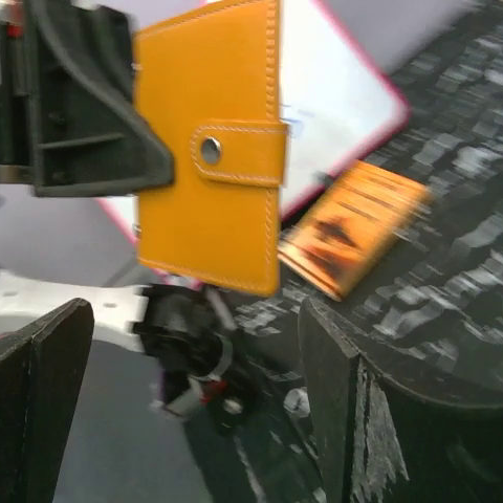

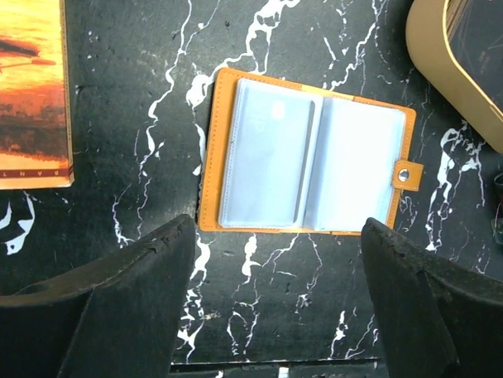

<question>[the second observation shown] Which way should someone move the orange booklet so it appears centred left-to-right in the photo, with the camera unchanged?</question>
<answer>right</answer>
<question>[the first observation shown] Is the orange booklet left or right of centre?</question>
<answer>right</answer>
